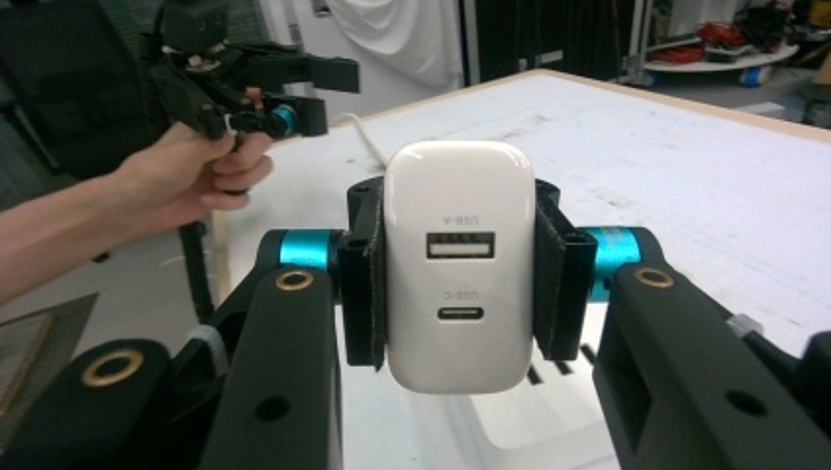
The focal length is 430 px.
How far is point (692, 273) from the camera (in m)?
0.261
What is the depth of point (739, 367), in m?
0.056
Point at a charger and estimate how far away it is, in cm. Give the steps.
Position in the image: (459, 196)
Edge pixels: (458, 143), (458, 392)
Span in pixels = 392 - 143 = 249 px
Real span: about 5.8 cm
Distance from the camera = focal length * real span / span in pixels = 430 * 5.8 / 249 = 10.0 cm
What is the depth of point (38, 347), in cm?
128.5
